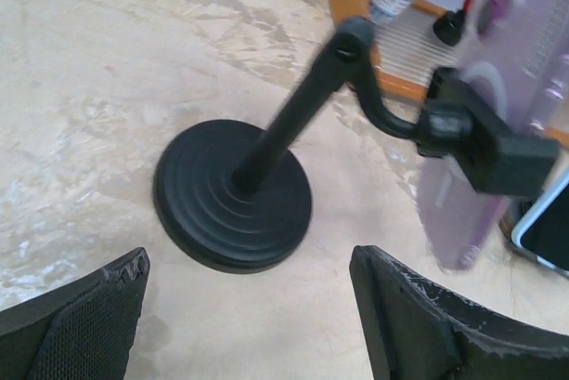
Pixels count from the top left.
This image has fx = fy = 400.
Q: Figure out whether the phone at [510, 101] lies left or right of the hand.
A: right
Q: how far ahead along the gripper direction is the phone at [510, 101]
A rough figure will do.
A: approx. 5 cm
